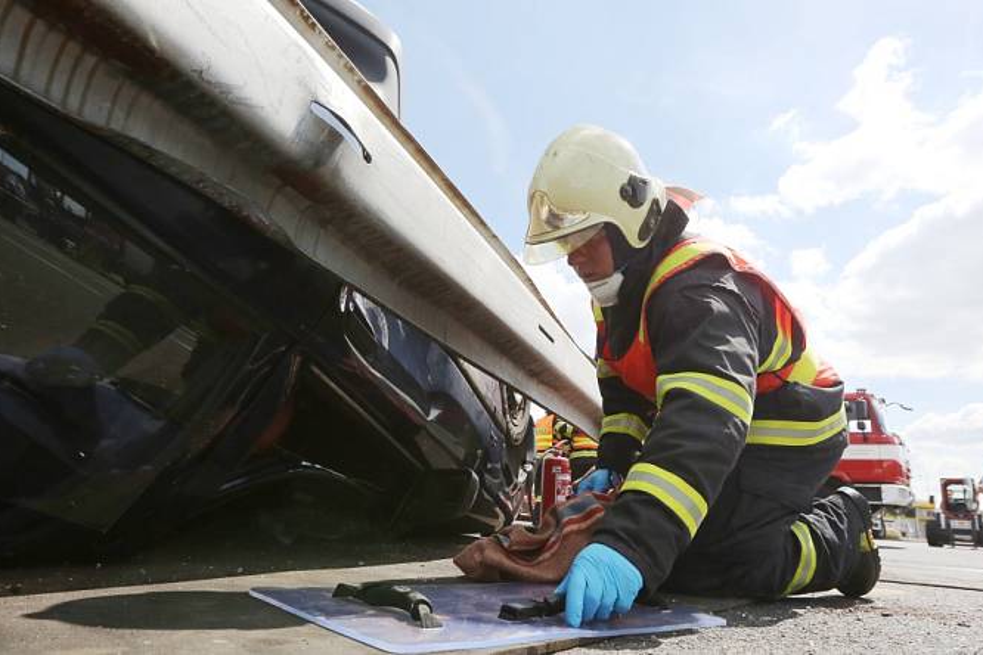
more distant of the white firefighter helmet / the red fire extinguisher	the red fire extinguisher
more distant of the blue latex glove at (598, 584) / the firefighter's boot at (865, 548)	the firefighter's boot
